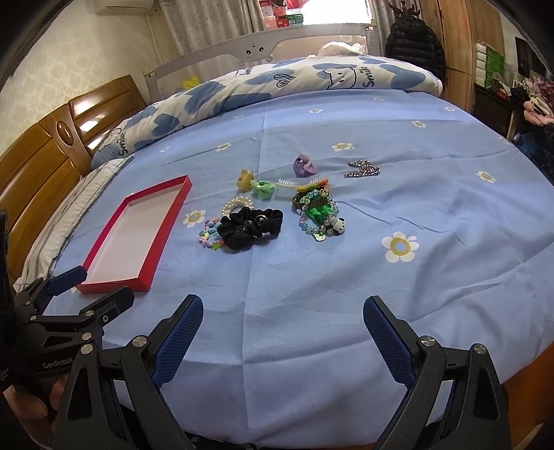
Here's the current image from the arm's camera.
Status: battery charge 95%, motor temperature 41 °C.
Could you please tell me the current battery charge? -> It is 95%.
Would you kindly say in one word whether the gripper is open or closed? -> Open
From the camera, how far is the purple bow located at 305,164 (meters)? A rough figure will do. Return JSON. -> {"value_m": 0.38}
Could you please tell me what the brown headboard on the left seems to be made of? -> It seems to be made of polished wood.
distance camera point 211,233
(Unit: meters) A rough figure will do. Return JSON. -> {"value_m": 0.32}
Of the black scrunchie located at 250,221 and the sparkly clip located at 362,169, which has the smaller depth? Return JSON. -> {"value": "black scrunchie"}
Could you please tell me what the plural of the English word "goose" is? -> The plural is "geese".
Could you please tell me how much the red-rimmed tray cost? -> Can't tell from the photo.
